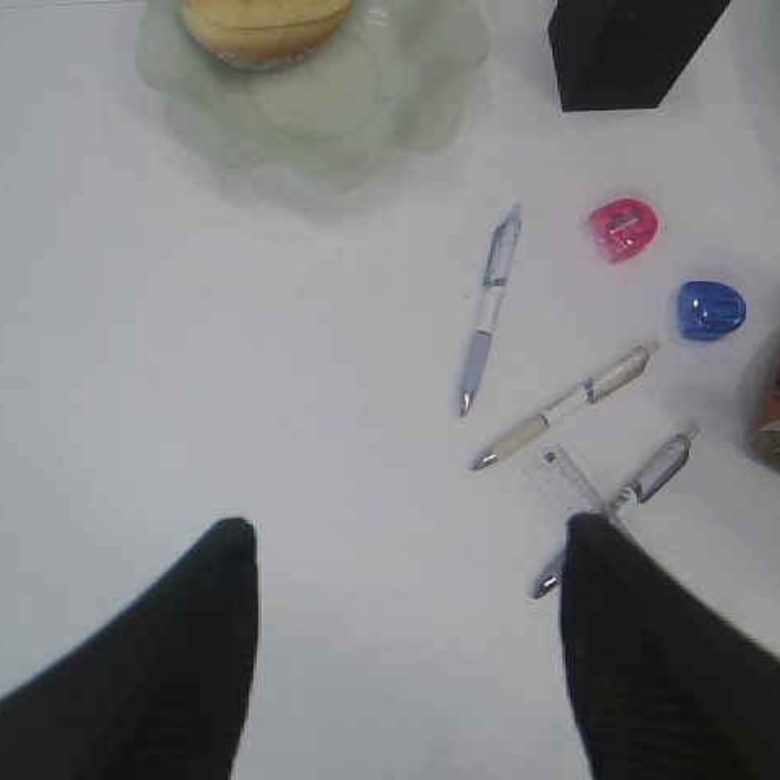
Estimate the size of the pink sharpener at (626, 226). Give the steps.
Actual size ≈ 4.0 cm
Opposite edges: (597, 241), (654, 213)
Apparent size = √((654 - 597)² + (241 - 213)²) = 64 px
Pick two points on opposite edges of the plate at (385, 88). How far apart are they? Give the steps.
Actual size ≈ 18.9 cm
Opposite edges: (163, 91), (468, 91)
Apparent size = 468 - 163 = 305 px
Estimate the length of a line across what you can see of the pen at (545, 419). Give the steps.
Actual size ≈ 14.7 cm
Opposite edges: (471, 468), (657, 348)
Apparent size = √((657 - 471)² + (468 - 348)²) = 221 px
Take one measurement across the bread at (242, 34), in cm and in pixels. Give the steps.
Actual size ≈ 9.0 cm
Opposite edges: (192, 34), (330, 34)
Apparent size = 330 - 192 = 138 px
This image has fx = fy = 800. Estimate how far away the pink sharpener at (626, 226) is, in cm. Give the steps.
Depth = focal length × actual size / apparent size = 800 × 4.0 / 64 = 50.0 cm
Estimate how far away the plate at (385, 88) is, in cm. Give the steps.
Depth = focal length × actual size / apparent size = 800 × 18.9 / 305 = 49.6 cm
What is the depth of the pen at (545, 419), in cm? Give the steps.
Depth = focal length × actual size / apparent size = 800 × 14.7 / 221 = 53.2 cm
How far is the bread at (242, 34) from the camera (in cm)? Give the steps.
Depth = focal length × actual size / apparent size = 800 × 9.0 / 138 = 52.2 cm
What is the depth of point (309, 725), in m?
0.440
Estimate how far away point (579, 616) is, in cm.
10.9
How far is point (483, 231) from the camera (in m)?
0.531
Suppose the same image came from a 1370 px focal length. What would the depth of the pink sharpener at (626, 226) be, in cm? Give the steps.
Depth = focal length × actual size / apparent size = 1370 × 4.0 / 64 = 85.6 cm
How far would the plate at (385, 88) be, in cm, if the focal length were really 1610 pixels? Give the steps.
Depth = focal length × actual size / apparent size = 1610 × 18.9 / 305 = 99.8 cm
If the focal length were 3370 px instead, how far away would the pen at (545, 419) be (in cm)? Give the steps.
Depth = focal length × actual size / apparent size = 3370 × 14.7 / 221 = 224.2 cm
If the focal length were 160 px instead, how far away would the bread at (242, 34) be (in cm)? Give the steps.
Depth = focal length × actual size / apparent size = 160 × 9.0 / 138 = 10.4 cm
